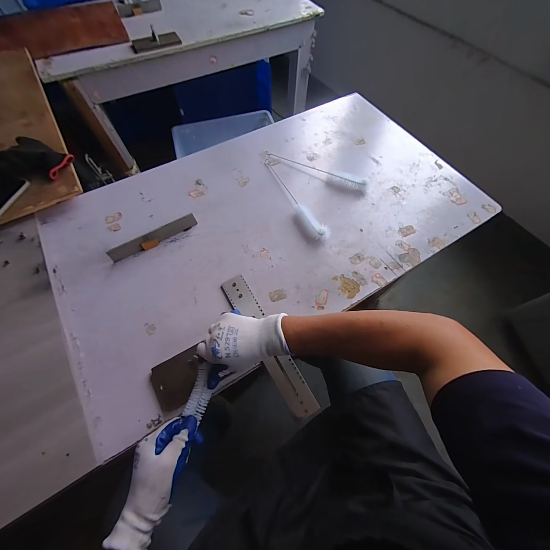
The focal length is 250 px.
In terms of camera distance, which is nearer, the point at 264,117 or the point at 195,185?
the point at 195,185

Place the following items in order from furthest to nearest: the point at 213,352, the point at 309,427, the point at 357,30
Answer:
the point at 357,30 > the point at 309,427 > the point at 213,352

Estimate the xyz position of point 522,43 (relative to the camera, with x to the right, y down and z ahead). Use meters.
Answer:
(1.047, -0.978, 1.048)

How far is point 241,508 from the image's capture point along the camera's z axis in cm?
44.2

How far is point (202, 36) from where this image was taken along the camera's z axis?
1051 mm

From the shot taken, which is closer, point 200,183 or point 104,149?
point 200,183

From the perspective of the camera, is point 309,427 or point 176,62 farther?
point 176,62

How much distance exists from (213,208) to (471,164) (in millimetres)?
1517

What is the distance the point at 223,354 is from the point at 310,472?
1.030 feet

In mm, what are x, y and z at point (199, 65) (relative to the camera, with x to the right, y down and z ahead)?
(-335, -931, 1103)

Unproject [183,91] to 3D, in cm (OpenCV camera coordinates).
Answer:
(-52.0, -104.0, 140.8)

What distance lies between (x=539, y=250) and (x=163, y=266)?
176.2 cm

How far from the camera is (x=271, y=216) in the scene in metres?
0.619

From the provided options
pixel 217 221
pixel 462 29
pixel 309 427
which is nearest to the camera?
pixel 309 427

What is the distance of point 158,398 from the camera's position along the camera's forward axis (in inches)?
16.96

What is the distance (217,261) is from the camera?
0.560 meters

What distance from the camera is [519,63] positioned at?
107.4 centimetres

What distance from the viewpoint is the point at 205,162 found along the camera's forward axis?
68.3 cm

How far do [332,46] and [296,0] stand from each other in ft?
1.515

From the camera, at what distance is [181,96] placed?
141.6 cm

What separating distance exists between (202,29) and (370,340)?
144.3 centimetres

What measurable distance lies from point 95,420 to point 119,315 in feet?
0.603

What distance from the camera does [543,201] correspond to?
1189 millimetres
